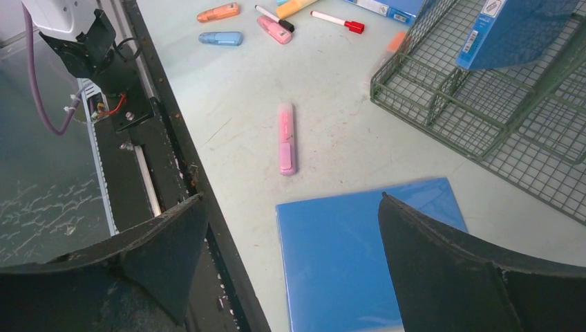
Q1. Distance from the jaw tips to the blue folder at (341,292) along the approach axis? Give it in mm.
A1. 22 millimetres.

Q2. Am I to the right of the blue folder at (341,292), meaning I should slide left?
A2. No.

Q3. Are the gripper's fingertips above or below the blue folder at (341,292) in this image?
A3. Above.

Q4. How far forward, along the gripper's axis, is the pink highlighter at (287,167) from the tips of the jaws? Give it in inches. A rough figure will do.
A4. 7 inches.

